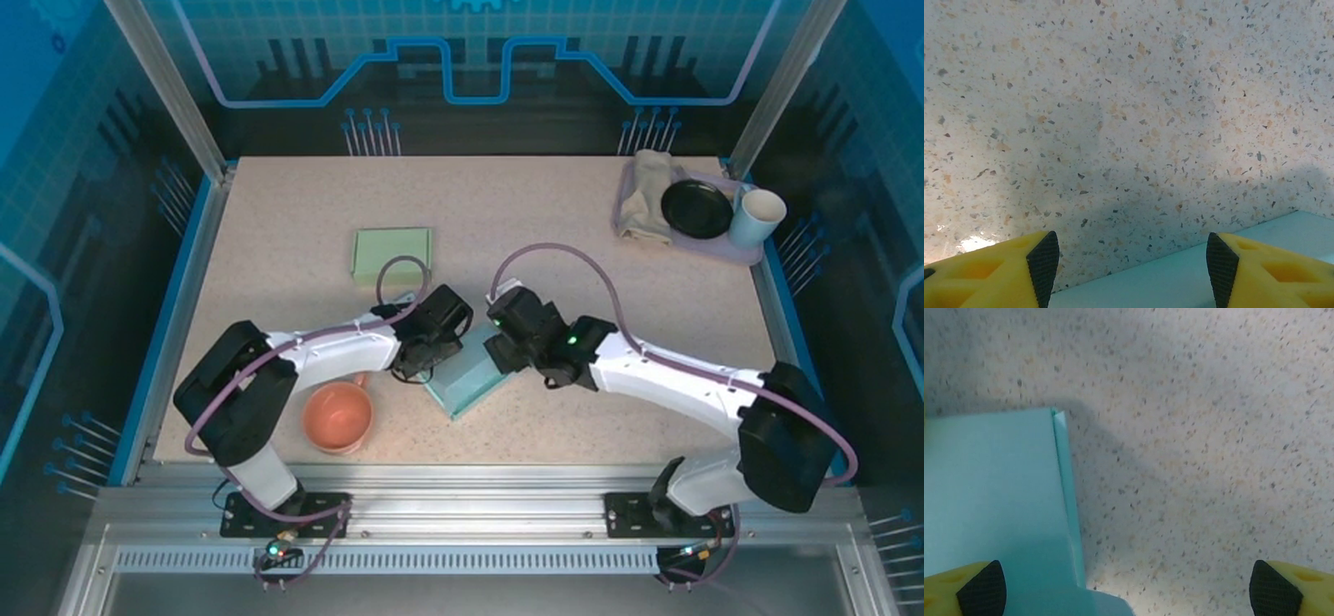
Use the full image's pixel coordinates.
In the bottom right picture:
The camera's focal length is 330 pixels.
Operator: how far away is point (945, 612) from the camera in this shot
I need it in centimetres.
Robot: ~6.5 centimetres
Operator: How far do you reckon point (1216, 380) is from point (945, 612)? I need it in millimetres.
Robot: ~224 millimetres
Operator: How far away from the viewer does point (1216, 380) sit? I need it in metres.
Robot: ~0.243 metres
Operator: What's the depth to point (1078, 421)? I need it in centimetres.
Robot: ~21.5 centimetres
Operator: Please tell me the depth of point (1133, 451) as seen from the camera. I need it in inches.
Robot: ~8.6 inches
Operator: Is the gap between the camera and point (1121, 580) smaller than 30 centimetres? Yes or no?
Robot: yes
